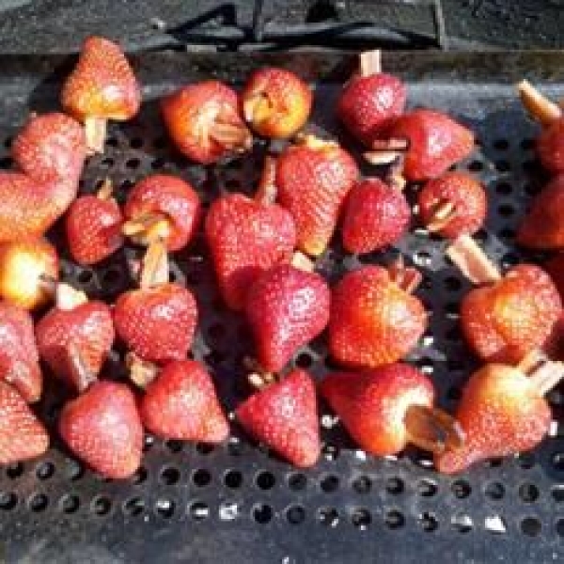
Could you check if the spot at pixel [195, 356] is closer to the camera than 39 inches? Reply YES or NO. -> YES.
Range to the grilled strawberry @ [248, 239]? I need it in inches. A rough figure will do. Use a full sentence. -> From the lens, the grilled strawberry @ [248, 239] is about 24 inches away.
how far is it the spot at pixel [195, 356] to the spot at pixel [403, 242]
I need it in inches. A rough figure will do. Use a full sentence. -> Going straight from the spot at pixel [195, 356] to the spot at pixel [403, 242] covers 4 inches.
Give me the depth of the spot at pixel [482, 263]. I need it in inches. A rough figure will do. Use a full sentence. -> The picture puts the spot at pixel [482, 263] at a depth of 24 inches.
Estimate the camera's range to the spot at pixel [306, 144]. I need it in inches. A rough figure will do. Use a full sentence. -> The spot at pixel [306, 144] lies at roughly 25 inches from the camera.
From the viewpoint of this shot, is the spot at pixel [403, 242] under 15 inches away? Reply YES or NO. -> NO.
